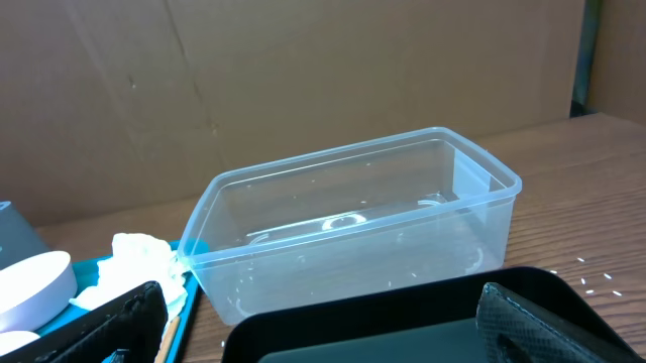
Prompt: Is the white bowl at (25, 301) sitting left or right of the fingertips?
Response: left

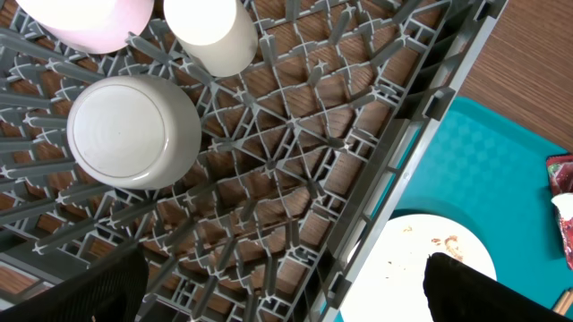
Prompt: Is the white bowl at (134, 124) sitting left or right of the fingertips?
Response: left

